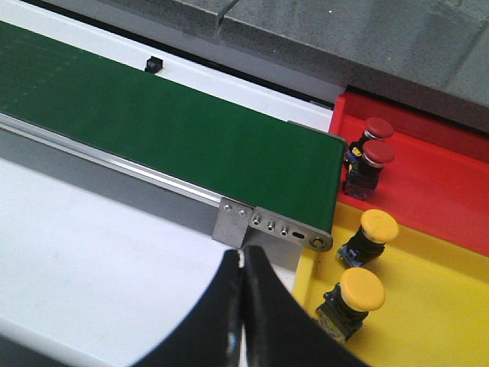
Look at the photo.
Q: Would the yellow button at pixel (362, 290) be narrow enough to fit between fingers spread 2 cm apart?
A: No.
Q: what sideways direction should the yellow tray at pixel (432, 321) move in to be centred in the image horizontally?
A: Left.
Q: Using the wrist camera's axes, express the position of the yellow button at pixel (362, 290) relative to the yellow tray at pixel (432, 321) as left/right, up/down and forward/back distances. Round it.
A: 9 cm to the left, 6 cm up, 8 cm back.
